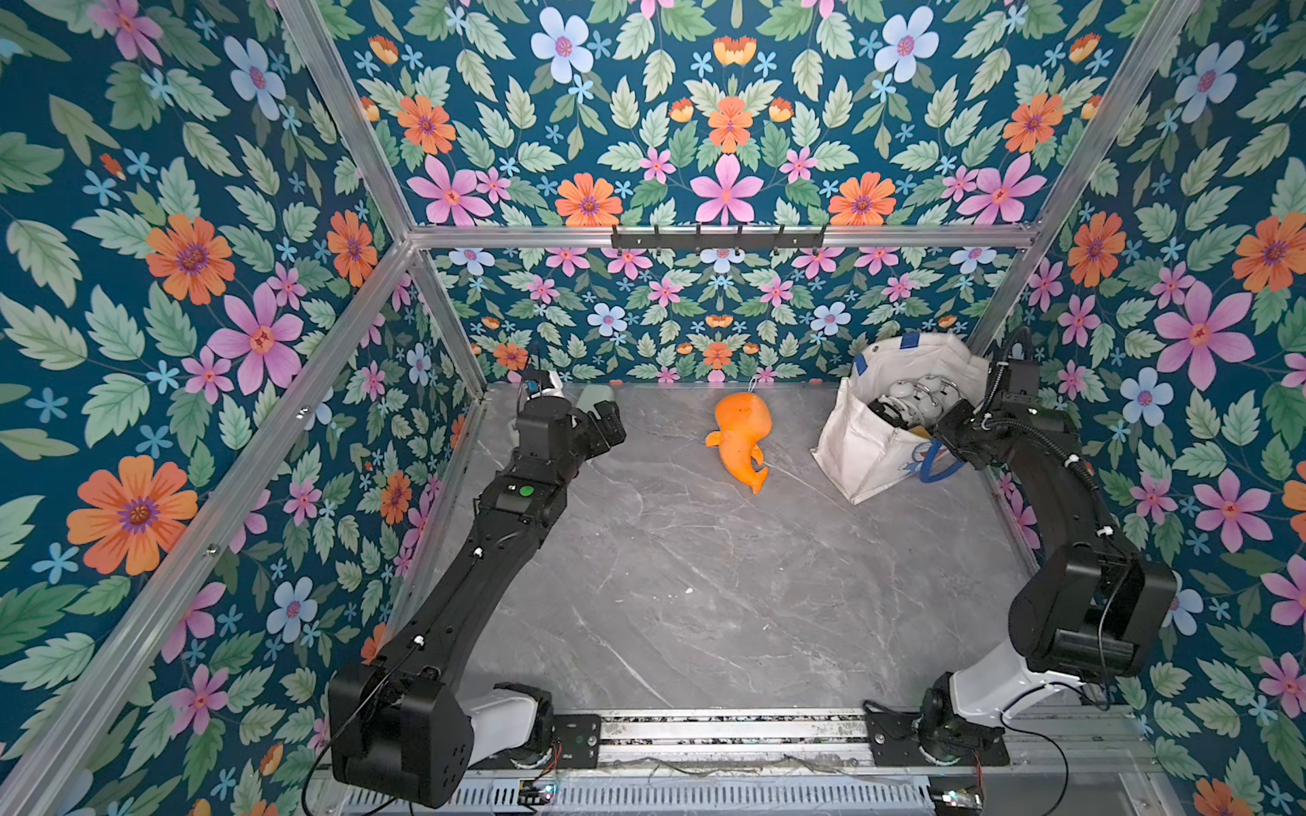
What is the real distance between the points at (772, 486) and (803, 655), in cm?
33.5
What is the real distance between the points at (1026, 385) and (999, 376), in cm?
3.3
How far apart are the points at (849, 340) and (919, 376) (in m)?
0.18
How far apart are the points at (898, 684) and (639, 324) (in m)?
0.86
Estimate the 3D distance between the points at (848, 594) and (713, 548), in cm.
26.1
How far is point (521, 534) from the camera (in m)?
0.53
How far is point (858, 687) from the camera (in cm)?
81.4
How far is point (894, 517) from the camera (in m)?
1.01
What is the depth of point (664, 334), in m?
1.16
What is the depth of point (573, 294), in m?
1.07
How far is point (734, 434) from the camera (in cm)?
106.7
